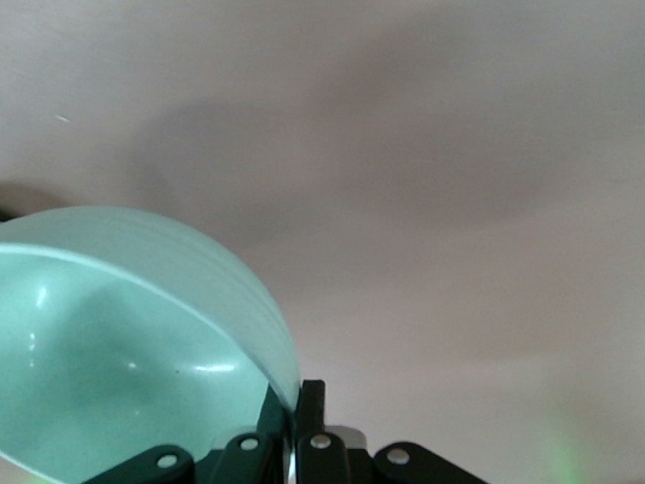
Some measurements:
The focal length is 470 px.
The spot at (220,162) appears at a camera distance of 31.0 cm.
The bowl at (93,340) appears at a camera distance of 18.6 cm.
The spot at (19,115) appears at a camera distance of 31.0 cm.
